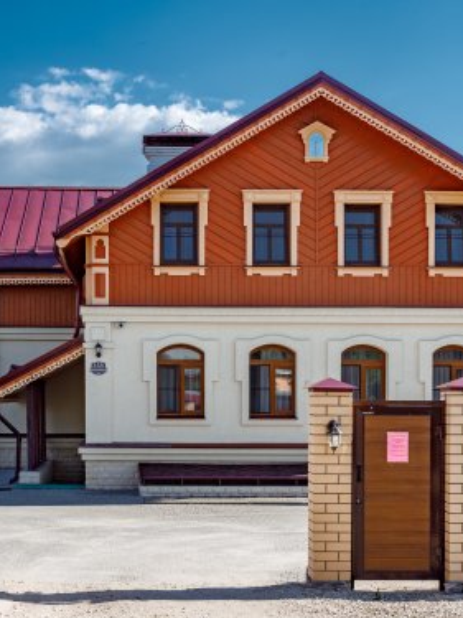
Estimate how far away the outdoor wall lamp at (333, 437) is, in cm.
791.8
